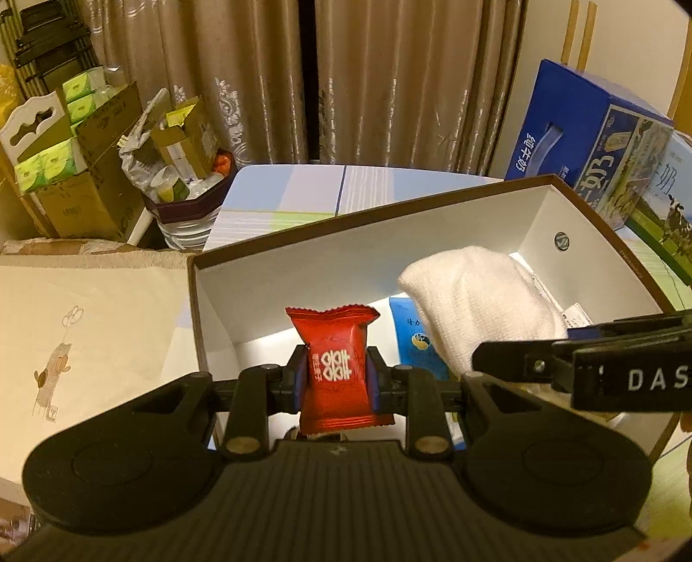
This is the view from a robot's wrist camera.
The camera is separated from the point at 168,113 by 73.5 cm.
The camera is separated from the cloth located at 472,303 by 14.8 cm.
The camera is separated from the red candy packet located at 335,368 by 13.6 cm.
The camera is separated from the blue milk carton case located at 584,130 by 21.5 cm.
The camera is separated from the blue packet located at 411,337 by 27.5 cm.
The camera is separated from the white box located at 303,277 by 23.9 cm.
